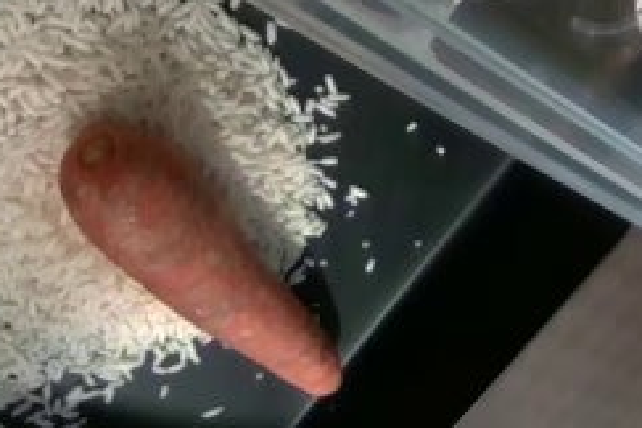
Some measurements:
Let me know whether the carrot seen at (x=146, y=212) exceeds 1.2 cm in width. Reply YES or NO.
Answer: YES
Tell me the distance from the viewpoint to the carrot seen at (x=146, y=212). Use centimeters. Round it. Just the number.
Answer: 18
